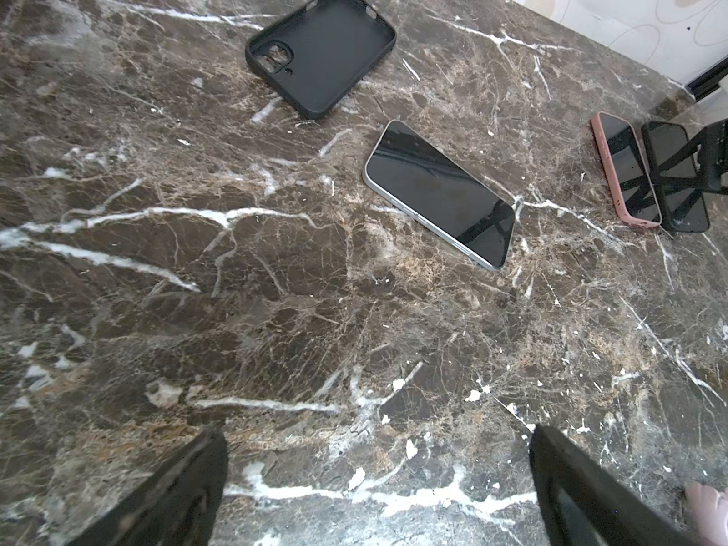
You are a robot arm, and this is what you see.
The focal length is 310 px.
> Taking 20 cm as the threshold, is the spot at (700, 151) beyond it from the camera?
Yes.
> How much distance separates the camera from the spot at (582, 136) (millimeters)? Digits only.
381
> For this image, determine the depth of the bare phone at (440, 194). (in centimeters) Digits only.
26.4
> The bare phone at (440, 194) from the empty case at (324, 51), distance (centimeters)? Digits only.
15.8
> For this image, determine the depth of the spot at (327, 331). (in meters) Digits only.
0.207
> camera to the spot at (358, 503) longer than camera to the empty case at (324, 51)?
No.
